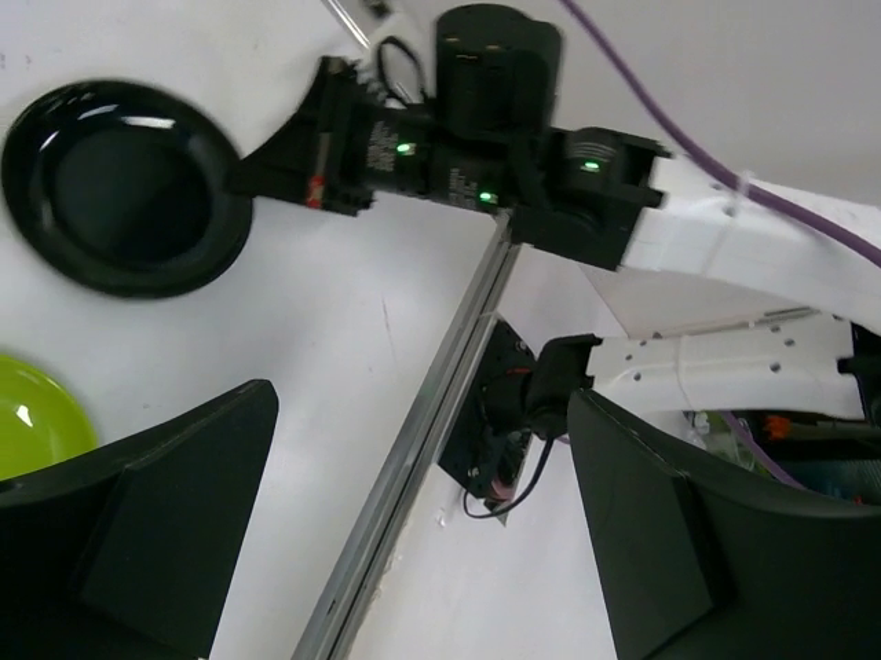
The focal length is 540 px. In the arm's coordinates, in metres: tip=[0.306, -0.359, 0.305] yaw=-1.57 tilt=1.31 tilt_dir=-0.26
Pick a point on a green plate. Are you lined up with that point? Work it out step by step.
Green plate: pixel (35, 420)
Going straight down, the gripper lands at: (125, 460)
Gap right in the image ≈ -0.054 m
Gap up in the image ≈ 0.019 m
Image right, in the arm's axes = (cos(yaw), sin(yaw)) = (cos(-1.57), sin(-1.57)) = (0.001, -1.000)
Image up, in the arm's axes = (-sin(yaw), cos(yaw)) = (1.000, 0.001)
Move = gap right · image right + gap up · image up = -0.054 · (0.001, -1.000) + 0.019 · (1.000, 0.001) = (0.019, 0.054) m
New position = tip + move = (0.306, -0.359) + (0.019, 0.054) = (0.325, -0.305) m
Distance to move = √(0.019² + 0.054²) = 0.057 m
Lined up (within 0.02 m)? 0.057 ≥ 0.02, so no
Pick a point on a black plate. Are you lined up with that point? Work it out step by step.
Black plate: pixel (124, 186)
Going straight down, the gripper lands at: (125, 460)
Gap right in the image ≈ -0.037 m
Gap up in the image ≈ 0.181 m
Image right, in the arm's axes = (cos(yaw), sin(yaw)) = (cos(-1.57), sin(-1.57)) = (0.001, -1.000)
Image up, in the arm's axes = (-sin(yaw), cos(yaw)) = (1.000, 0.001)
Move = gap right · image right + gap up · image up = -0.037 · (0.001, -1.000) + 0.181 · (1.000, 0.001) = (0.181, 0.037) m
New position = tip + move = (0.306, -0.359) + (0.181, 0.037) = (0.487, -0.322) m
Distance to move = √(0.181² + 0.037²) = 0.185 m
Lined up (within 0.02 m)? 0.185 ≥ 0.02, so no
